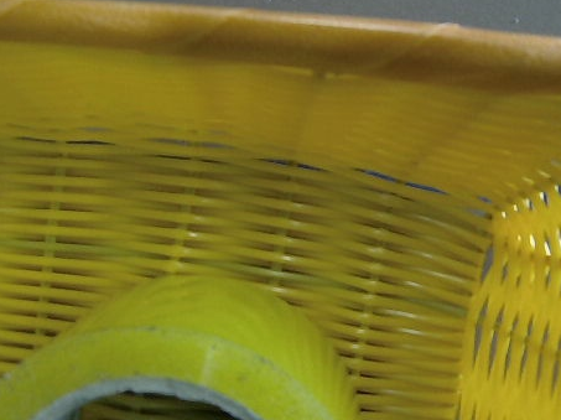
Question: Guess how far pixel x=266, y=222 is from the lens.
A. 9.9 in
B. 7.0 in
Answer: B.

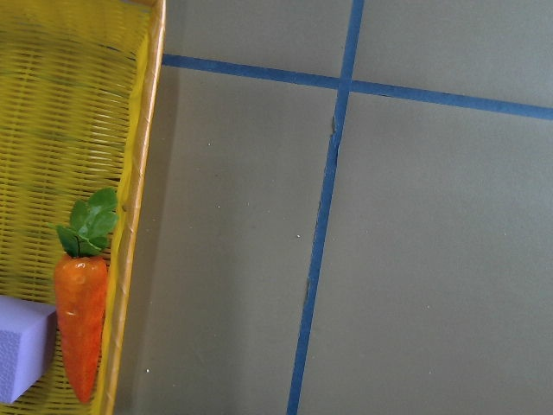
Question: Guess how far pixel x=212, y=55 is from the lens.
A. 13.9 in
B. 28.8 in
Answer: A.

